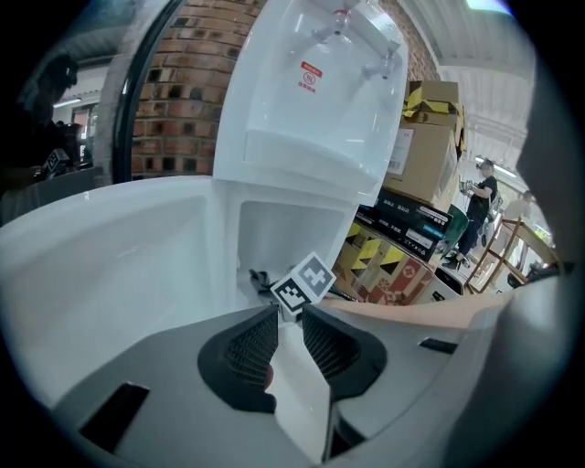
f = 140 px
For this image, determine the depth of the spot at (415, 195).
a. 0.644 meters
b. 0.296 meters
b
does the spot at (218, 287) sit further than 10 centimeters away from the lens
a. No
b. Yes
b
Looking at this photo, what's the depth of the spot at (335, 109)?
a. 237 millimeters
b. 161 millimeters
b
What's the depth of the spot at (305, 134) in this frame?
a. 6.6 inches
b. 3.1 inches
a
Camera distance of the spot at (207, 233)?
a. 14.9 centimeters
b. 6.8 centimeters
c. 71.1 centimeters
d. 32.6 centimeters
a
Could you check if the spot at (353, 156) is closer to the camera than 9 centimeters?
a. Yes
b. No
b
